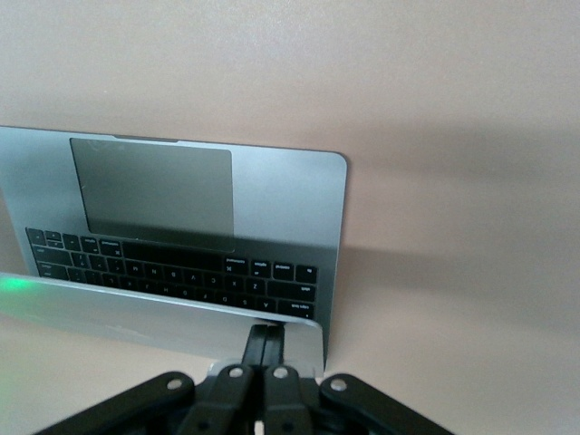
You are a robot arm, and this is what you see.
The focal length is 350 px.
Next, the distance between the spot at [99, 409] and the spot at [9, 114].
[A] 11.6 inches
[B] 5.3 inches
A
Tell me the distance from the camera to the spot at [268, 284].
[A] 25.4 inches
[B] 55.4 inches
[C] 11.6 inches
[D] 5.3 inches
C
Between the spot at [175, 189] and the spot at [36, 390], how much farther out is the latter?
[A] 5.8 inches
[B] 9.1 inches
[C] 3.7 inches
A
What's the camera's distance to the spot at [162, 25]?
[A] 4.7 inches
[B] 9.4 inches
B
